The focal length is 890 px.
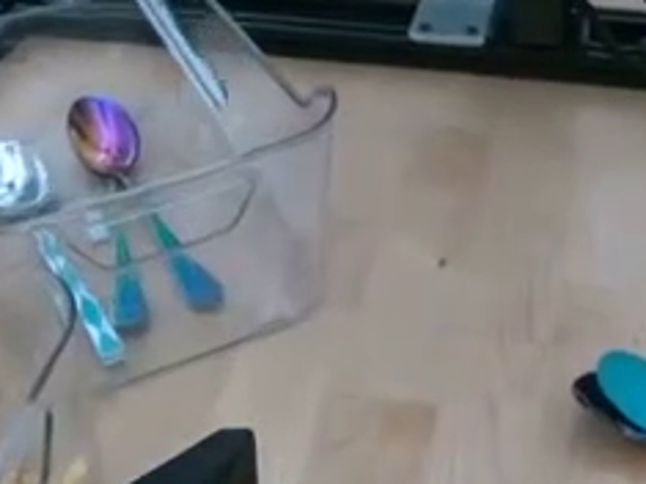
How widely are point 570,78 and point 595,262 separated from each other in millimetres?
174

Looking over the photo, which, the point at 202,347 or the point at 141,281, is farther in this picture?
the point at 202,347

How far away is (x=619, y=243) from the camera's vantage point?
44.3 cm

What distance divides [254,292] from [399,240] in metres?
0.096

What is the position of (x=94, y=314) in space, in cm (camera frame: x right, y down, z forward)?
(-9.0, 3.0, 36.2)

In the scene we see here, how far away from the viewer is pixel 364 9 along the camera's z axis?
63.2cm

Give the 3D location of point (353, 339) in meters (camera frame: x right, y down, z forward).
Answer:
(0.014, 0.045, 0.405)

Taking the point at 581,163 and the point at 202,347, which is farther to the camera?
the point at 581,163

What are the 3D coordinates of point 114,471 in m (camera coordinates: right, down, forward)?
(-0.083, 0.092, 0.358)

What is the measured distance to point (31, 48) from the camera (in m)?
0.635

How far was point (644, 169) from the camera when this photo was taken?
49.1 cm

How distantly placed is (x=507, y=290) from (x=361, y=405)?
0.099 metres

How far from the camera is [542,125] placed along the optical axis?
0.530 metres

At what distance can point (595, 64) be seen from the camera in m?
0.555

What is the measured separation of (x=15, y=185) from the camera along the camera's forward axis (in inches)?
19.17

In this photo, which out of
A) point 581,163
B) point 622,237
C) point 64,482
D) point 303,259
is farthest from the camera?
point 581,163

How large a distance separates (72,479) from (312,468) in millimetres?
92

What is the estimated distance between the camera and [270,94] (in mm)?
434

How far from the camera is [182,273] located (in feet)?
1.204

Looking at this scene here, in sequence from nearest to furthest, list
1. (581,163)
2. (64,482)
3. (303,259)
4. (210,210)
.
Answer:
(64,482) < (210,210) < (303,259) < (581,163)

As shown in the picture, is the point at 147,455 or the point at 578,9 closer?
the point at 147,455

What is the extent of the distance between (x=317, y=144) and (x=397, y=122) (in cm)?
19.5

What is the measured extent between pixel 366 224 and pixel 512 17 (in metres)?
0.194
